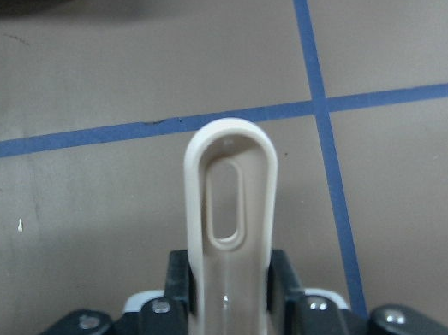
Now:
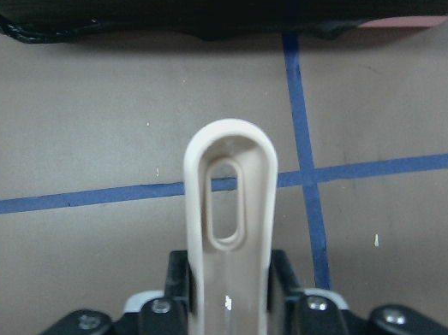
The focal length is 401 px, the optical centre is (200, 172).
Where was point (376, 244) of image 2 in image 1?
[19, 230]
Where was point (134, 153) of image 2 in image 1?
out of view
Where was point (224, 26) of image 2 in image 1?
out of view
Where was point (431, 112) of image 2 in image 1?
[82, 84]
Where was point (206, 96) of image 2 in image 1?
out of view
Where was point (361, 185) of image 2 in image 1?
[4, 164]
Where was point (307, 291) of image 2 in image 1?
on the gripper
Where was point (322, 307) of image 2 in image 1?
on the gripper
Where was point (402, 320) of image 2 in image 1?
on the gripper
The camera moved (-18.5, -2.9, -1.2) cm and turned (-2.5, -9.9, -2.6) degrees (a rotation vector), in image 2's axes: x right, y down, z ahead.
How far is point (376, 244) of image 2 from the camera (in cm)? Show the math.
In image 1: (19, 230)
Lens distortion: small
Without the rotation = (19, 230) rotated by (2.5, 9.9, 2.6) degrees = (96, 203)
Shift in x = 96 - 376 = -280 px
Pixels from centre = 96 - 200 = -104 px
Depth = (focal length · move right - pixels from centre · move ahead) / shift = (401 · (-18.5) - (-104) · (-1.2)) / (-280) = (-7418.5 - 124.8) / (-280) = -7543.3 / (-280) = 26.9 cm
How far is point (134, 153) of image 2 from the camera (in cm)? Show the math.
In image 1: out of view, so can't triangulate
Depth by eye ≈ 28.6 cm
